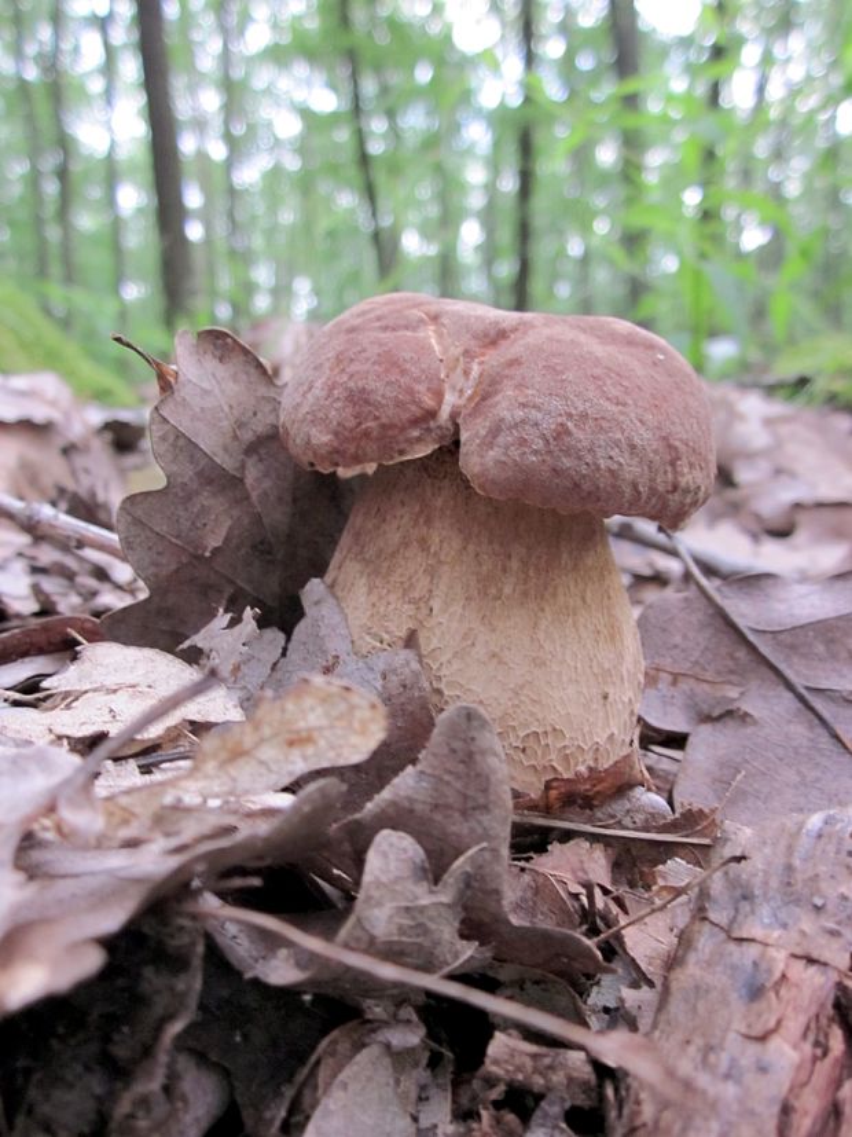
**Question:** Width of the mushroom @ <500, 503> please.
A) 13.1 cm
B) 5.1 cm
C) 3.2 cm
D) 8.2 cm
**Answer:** D

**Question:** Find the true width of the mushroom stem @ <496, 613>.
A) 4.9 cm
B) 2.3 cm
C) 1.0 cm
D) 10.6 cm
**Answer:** A

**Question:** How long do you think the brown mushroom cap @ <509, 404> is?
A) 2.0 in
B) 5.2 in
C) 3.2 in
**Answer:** C

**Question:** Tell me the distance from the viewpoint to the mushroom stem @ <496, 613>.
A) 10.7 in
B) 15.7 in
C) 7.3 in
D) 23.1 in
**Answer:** A

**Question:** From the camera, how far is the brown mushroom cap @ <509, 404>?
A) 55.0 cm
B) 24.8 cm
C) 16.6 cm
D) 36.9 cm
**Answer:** B

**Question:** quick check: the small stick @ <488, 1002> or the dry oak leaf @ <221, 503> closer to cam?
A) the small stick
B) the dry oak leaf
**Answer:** A

